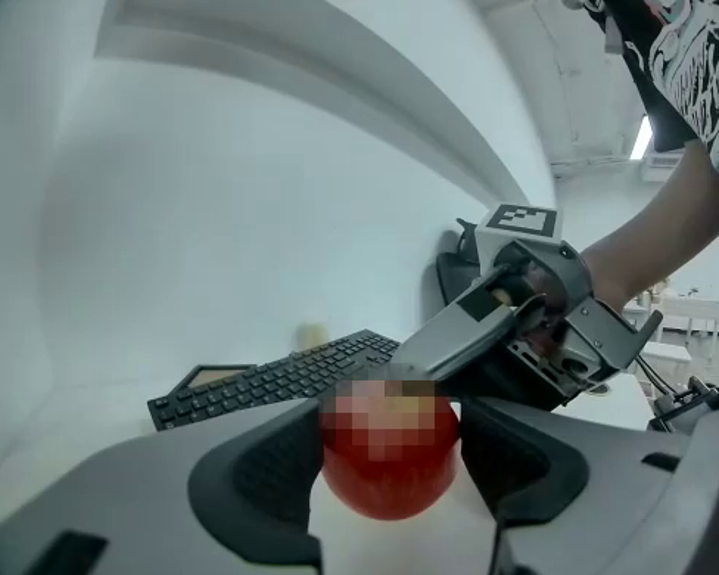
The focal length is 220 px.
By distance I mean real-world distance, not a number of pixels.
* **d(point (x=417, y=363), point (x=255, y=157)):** 49 cm
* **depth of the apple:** 7 cm
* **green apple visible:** false
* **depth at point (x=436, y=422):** 8 cm
